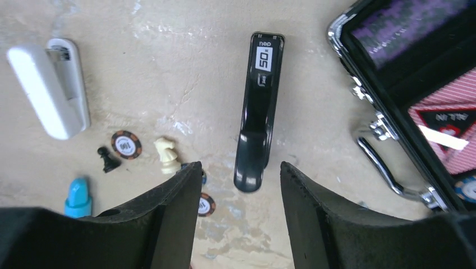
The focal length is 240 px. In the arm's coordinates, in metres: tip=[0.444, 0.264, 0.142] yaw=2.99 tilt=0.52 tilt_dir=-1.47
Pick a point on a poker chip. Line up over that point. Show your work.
Poker chip: pixel (124, 141)
Going straight down, the gripper lands at: (252, 141)
Gap right in the picture ~ -0.165 m
Gap up in the picture ~ -0.027 m
Picture right, in the arm's axes = (cos(yaw), sin(yaw)) = (cos(2.99), sin(2.99)) = (-0.989, 0.151)
Picture up, in the arm's axes = (-sin(yaw), cos(yaw)) = (-0.151, -0.989)
Move = gap right * picture right + gap up * picture up = -0.165 * (-0.989, 0.151) + (-0.027) * (-0.151, -0.989) = (0.167, 0.002) m
New position = tip + move = (0.444, 0.264) + (0.167, 0.002) = (0.611, 0.266) m
Length of the move = sqrt(0.167**2 + 0.002**2) = 0.167 m
Lined up to begin with (within 0.02 m)? 0.167 >= 0.02, so no
